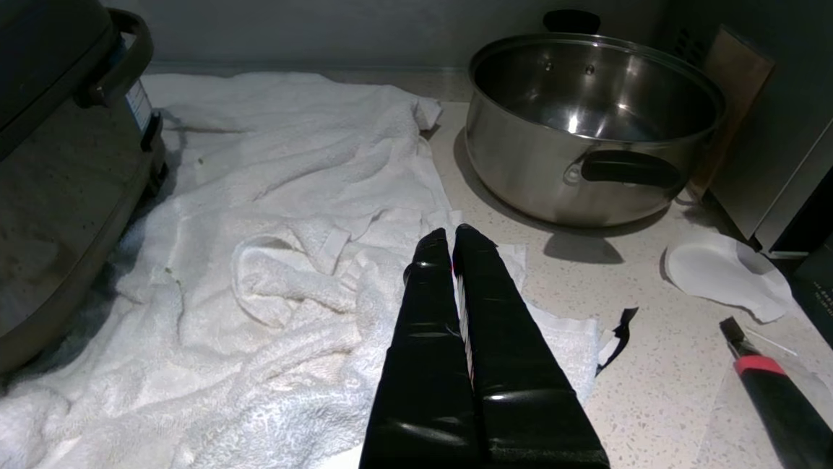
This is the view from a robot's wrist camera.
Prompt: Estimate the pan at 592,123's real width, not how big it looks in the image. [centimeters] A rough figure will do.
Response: 20 centimeters.

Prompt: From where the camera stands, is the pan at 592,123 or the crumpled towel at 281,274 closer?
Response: The crumpled towel.

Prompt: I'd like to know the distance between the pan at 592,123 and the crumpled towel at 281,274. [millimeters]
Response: 382 millimeters.

